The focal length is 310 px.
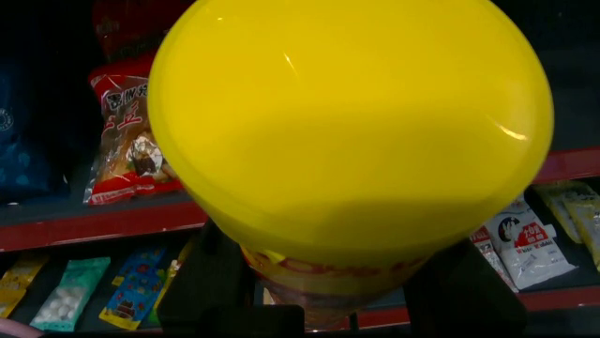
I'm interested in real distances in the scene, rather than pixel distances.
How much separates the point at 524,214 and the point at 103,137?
92.4 cm

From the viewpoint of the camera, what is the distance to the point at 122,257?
92.7cm

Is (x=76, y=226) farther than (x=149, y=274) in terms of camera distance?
No

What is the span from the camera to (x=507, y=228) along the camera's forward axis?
73.0 centimetres

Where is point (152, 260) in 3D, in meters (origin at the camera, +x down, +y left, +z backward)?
(0.248, 0.431, -0.870)

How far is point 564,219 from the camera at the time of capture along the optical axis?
763 mm

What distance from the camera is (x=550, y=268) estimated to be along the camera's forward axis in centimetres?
68.0

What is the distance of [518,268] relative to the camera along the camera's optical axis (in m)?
0.69

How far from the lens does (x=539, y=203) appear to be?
797mm

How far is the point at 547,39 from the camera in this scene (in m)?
0.58

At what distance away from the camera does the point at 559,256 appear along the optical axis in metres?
0.69

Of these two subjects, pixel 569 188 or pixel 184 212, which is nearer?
pixel 184 212

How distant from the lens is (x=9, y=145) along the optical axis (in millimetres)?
523

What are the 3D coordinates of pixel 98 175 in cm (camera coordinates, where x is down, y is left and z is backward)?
(0.2, 32.9, -48.8)

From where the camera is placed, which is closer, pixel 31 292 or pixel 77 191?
pixel 77 191

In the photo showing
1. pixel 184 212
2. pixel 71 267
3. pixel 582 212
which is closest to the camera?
pixel 184 212

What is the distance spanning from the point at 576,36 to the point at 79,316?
1317 mm

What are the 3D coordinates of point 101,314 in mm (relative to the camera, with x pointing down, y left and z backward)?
(365, 524, -789)

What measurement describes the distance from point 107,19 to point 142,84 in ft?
0.56

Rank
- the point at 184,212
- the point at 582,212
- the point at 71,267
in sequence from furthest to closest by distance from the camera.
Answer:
the point at 71,267 → the point at 582,212 → the point at 184,212

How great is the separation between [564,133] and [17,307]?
1.48 m

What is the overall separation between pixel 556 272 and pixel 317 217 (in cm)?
86.2

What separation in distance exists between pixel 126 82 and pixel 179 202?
9.59 inches
